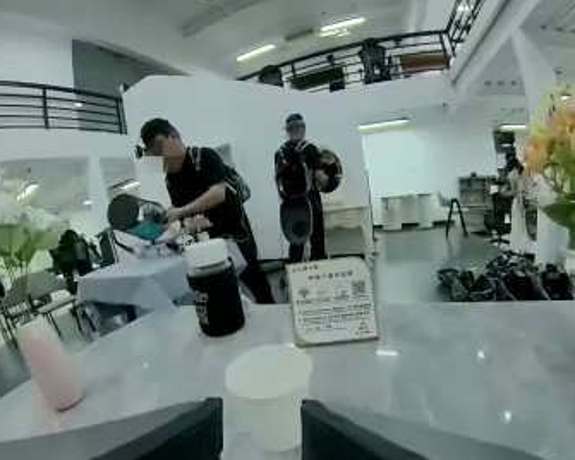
For this image, determine the depth of the spot at (361, 79). Tell me briefly.
Somewhere near 4.53m.

Between the spot at (57, 84) and the spot at (361, 79), how far is it? Tell me briefly.
Roughly 5.14m in a straight line.

Find the distance between the spot at (383, 397) and the camera. Tell me briefly.
Its depth is about 0.22m.

Would you say the spot at (234, 117) or the spot at (481, 172) is farther from the camera? Tell me briefly.
The spot at (481, 172), by depth.

The spot at (38, 376) or the spot at (369, 64): which one is nearer the camera? Tell me briefly.
The spot at (38, 376) is closer.

